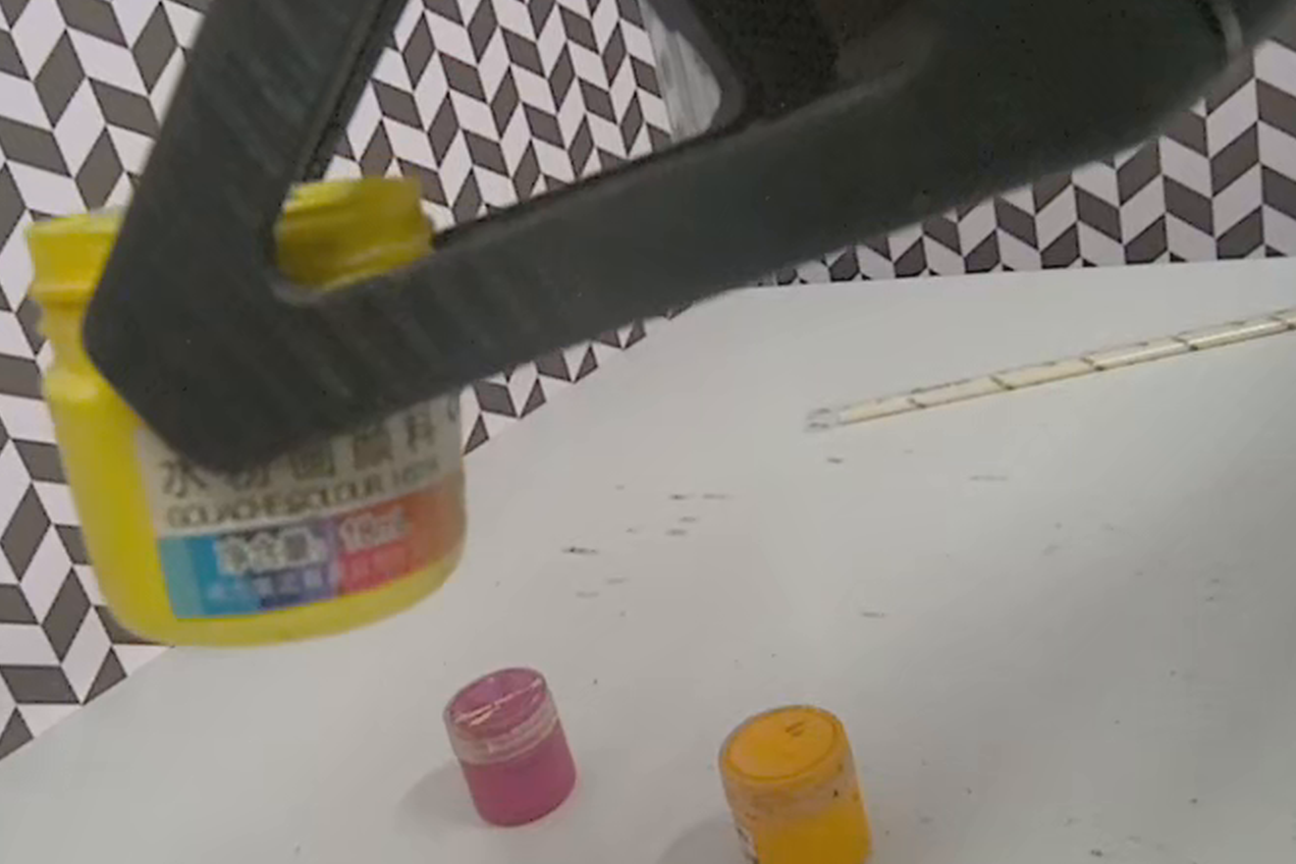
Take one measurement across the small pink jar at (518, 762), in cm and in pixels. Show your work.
Physical span ≈ 4.5 cm
Opposite edges: (485, 676), (540, 819)
Span in the image = √((540 − 485)² + (819 − 676)²) = 153 px
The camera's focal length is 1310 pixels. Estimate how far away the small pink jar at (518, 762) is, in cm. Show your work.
Depth = focal length × physical span / span in the image = 1310 × 4.5 / 153 = 38.5 cm
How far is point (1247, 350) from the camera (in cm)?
51.0
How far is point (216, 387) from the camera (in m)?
0.102
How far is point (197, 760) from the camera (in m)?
0.487
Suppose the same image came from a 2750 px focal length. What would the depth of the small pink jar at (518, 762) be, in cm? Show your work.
Depth = focal length × physical span / span in the image = 2750 × 4.5 / 153 = 80.9 cm
